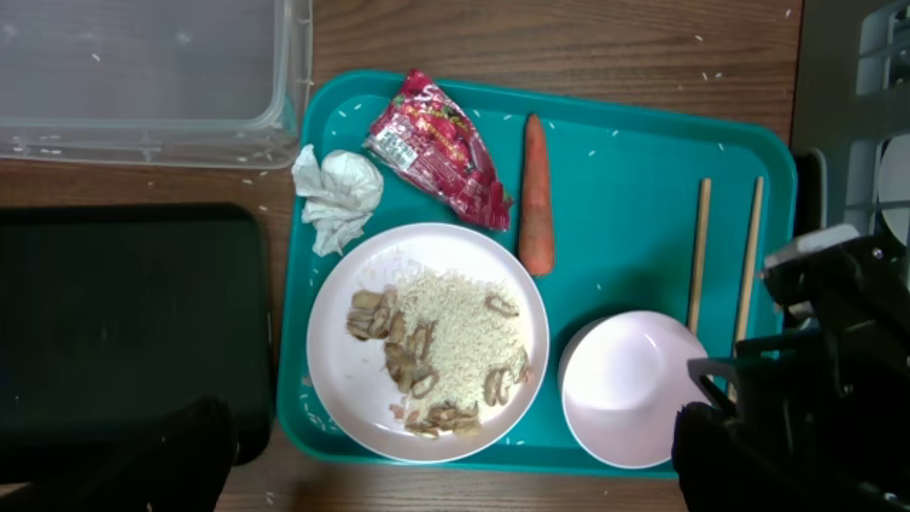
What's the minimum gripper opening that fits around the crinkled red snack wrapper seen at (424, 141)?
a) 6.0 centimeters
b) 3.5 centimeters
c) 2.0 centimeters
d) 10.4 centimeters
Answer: a)
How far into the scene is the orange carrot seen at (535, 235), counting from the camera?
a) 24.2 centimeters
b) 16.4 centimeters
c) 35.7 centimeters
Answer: c)
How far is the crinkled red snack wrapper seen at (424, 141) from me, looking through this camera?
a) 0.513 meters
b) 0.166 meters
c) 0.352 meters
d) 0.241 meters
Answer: c)
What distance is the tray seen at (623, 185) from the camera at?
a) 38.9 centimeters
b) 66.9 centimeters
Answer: a)
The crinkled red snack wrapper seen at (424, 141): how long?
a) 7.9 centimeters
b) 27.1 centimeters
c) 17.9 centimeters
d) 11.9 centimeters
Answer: d)
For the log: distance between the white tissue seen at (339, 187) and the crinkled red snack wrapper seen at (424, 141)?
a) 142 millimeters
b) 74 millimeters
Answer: b)
